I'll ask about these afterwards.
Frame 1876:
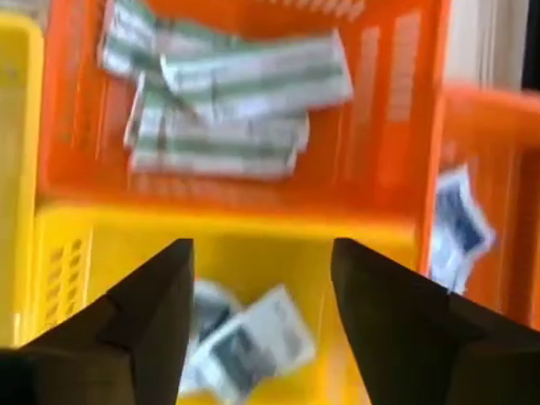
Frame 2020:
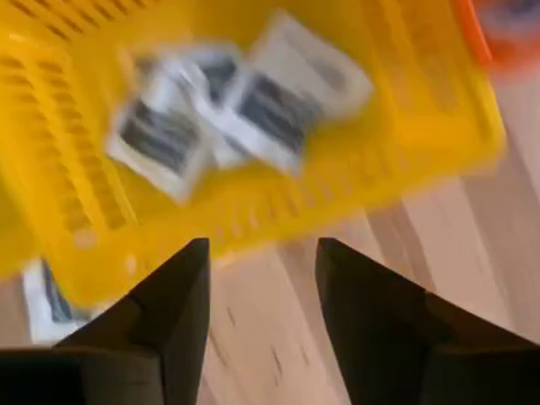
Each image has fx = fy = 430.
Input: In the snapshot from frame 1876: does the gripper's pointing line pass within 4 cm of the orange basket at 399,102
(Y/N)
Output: N
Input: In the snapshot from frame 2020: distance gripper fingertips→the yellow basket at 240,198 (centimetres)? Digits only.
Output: 7.2
